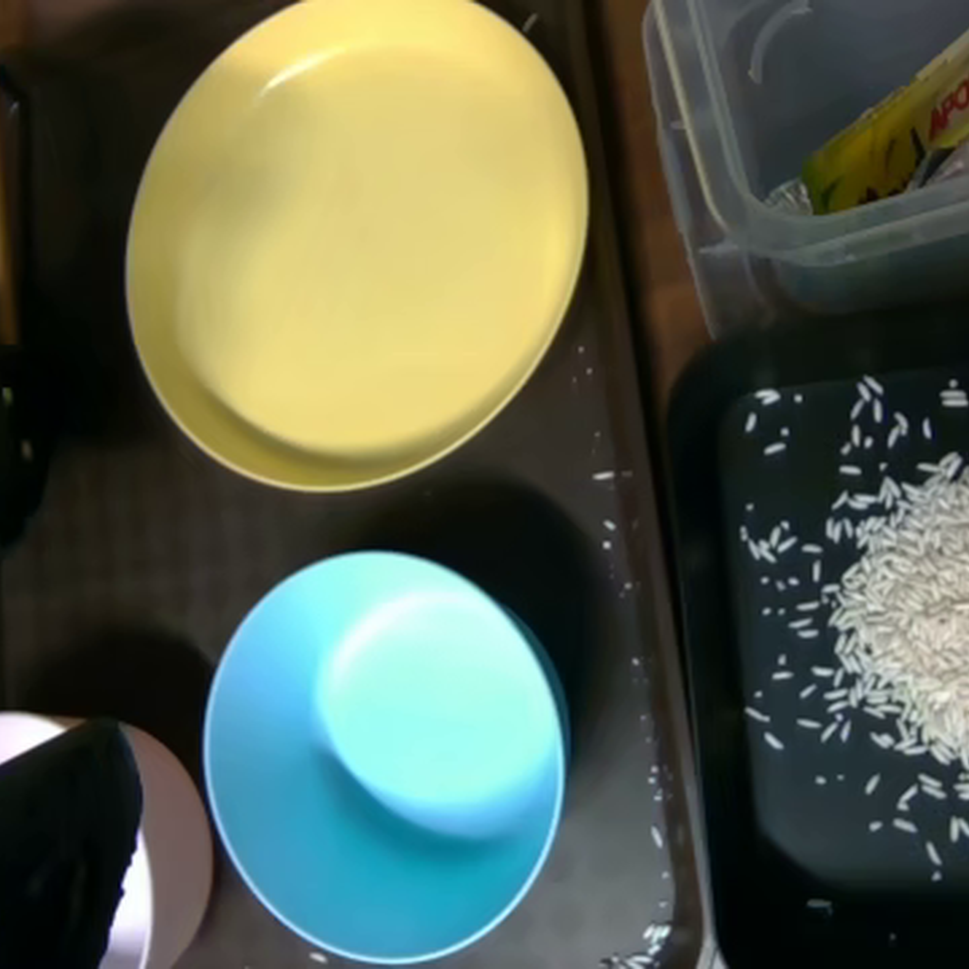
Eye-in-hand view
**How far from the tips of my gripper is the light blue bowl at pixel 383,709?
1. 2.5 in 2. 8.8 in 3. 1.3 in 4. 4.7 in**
2

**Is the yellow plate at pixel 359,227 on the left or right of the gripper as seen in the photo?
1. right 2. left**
2

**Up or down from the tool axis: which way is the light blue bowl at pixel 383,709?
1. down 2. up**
1

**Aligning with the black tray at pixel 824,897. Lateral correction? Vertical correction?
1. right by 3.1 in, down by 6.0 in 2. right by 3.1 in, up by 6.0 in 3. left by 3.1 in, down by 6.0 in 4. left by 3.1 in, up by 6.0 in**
1

